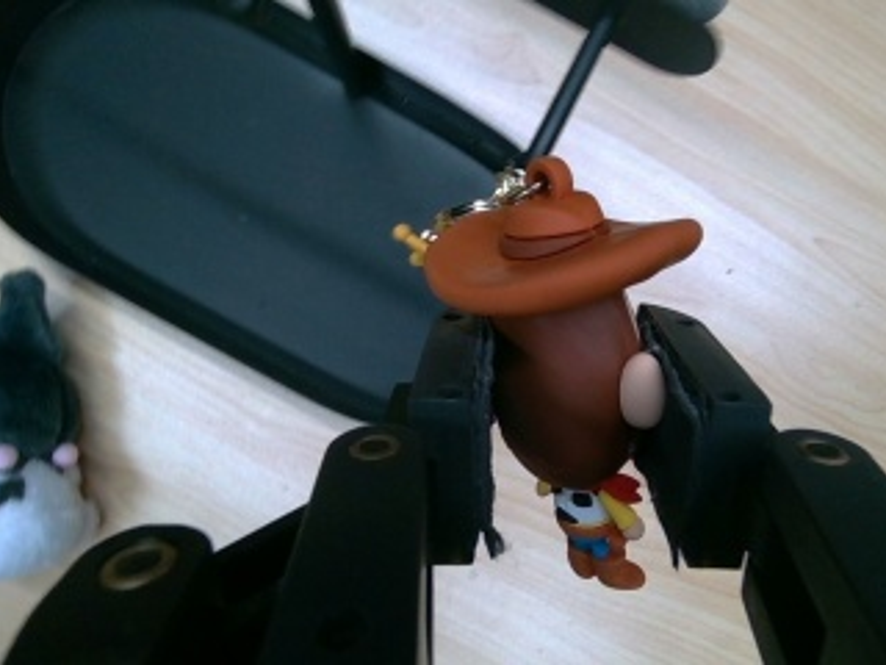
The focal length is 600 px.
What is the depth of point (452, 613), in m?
0.311
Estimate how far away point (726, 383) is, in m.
0.079
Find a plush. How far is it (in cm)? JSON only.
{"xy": [12, 505], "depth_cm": 25.0}
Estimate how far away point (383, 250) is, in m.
0.306
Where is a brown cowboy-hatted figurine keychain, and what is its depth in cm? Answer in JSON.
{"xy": [532, 264], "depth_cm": 8.7}
